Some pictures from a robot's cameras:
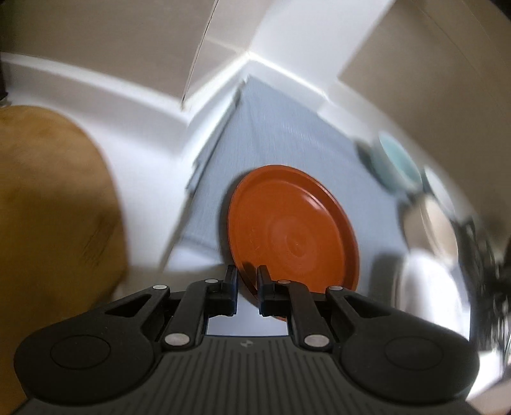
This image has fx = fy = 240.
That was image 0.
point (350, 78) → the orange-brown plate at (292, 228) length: 16.5 in
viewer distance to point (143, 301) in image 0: 3.3 in
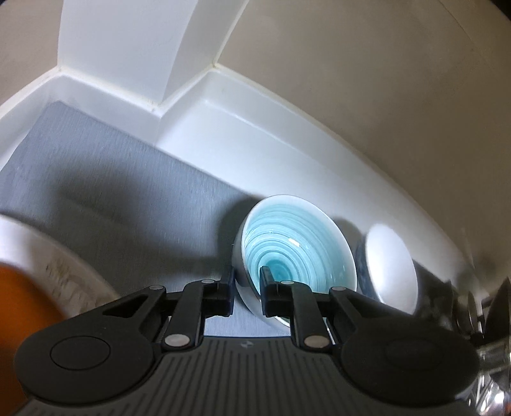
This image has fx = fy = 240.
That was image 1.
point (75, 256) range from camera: 5.6 in
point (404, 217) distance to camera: 15.4 in
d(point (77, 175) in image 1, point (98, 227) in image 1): 2.1 in
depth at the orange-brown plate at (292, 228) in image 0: 8.2 in
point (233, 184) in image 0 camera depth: 8.3 in
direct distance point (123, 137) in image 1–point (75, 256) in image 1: 4.7 in
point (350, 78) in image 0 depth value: 16.5 in
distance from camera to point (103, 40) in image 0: 5.0 in
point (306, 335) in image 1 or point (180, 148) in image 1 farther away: point (180, 148) in image 1
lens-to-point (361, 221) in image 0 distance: 11.0 in
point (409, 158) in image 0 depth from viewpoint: 14.9 in
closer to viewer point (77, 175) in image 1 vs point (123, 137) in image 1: point (77, 175) in image 1
